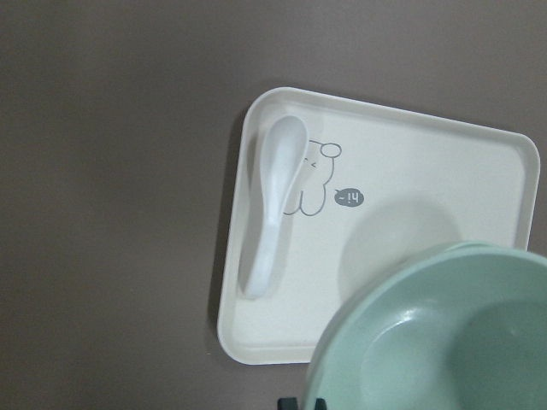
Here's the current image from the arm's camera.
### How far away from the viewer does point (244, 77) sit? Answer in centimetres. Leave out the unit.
30.4

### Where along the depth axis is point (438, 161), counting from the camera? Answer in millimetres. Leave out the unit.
369

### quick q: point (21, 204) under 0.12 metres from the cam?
no

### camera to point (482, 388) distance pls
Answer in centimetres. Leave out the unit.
19.6

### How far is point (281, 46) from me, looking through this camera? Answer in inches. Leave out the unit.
12.2

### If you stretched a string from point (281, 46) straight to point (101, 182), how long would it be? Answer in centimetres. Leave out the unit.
17.0

